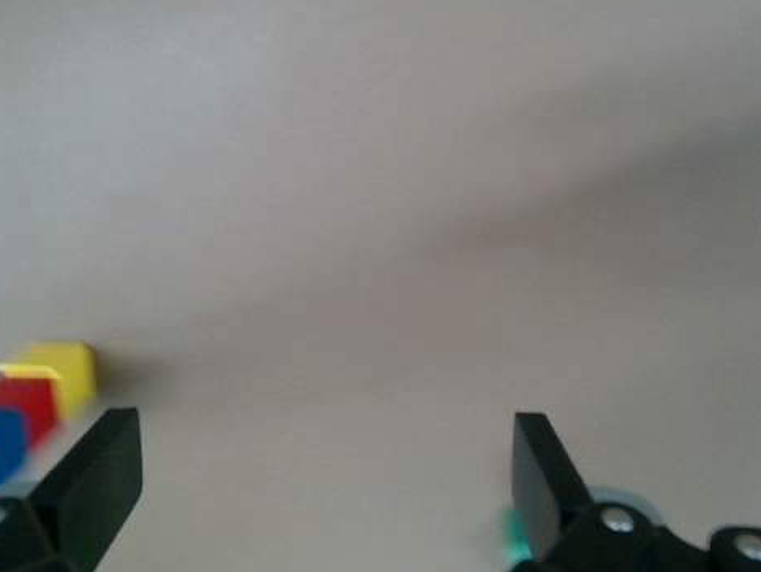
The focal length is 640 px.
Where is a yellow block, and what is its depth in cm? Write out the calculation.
Location: (67, 363)
Opposite edges: (26, 346), (94, 398)
Span in the image = √((94 − 26)² + (398 − 346)²) = 86 px
Physical span ≈ 7.6 cm
Distance = focal length × physical span ÷ span in the image = 640 × 7.6 ÷ 86 = 56.6 cm
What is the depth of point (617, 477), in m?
0.54
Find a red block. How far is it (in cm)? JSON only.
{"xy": [28, 395], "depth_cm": 49.0}
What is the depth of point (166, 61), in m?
0.49
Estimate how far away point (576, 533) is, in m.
0.10
